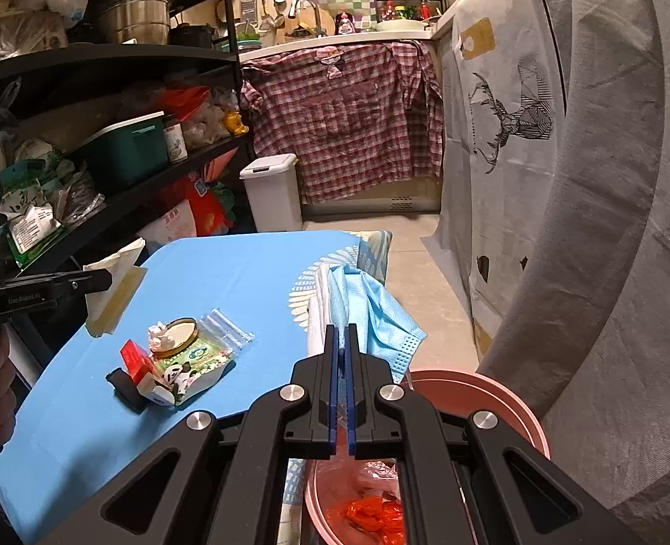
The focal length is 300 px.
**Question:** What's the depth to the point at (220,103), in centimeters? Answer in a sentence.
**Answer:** In camera coordinates, the point at (220,103) has a depth of 108.9 cm.

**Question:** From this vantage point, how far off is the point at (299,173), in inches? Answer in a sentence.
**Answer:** In camera coordinates, the point at (299,173) has a depth of 49.8 in.

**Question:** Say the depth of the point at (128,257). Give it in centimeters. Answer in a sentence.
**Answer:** The range from the camera to the point at (128,257) is 22.7 cm.

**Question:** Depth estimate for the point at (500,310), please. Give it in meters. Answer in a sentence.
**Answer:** The z-distance from the camera to the point at (500,310) is 0.526 m.

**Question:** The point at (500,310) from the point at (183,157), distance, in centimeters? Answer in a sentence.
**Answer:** A straight line from the point at (500,310) to the point at (183,157) would be 93.2 cm long.

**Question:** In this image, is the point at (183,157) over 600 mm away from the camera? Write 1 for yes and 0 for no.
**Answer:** 1

